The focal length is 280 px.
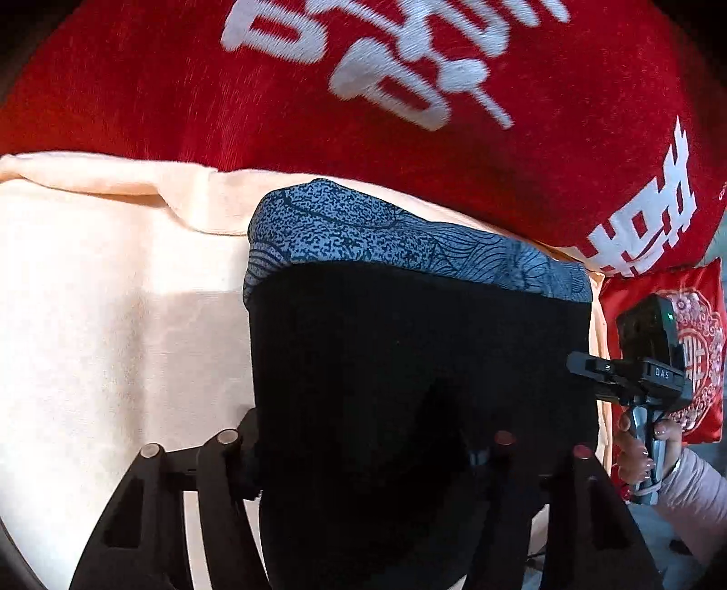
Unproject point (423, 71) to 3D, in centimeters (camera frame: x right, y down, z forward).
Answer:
(3.2, -12.4, 10.5)

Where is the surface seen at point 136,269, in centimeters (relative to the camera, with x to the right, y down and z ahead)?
(-13.5, -2.3, 12.6)

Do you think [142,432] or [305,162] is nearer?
[142,432]

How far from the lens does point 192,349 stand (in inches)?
5.39

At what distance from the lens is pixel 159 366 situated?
125 mm

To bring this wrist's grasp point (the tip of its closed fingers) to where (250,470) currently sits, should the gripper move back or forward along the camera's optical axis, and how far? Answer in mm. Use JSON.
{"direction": "back", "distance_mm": 56}

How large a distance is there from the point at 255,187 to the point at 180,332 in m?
0.102

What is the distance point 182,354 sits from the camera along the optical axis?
0.439 feet

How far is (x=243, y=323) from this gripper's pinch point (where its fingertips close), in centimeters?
7.7

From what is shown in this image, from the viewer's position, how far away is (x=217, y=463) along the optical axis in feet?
0.218

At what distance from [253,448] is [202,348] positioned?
0.271 feet

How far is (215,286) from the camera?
0.150 meters

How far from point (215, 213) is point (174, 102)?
0.083 metres

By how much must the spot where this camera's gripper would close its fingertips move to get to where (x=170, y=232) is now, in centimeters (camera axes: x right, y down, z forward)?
(-12.2, -8.2, 1.1)

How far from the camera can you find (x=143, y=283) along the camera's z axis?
128 millimetres

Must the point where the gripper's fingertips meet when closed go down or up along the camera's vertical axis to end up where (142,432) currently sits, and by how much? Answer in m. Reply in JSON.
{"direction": "down", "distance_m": 0.035}

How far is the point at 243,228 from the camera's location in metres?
0.161

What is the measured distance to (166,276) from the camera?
0.137 metres

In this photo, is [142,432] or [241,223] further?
[241,223]

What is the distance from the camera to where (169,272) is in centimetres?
13.9

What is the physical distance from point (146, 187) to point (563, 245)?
1.274ft

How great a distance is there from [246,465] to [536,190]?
259 mm

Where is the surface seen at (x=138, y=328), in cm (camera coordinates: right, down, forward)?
(-12.8, 1.2, 12.2)
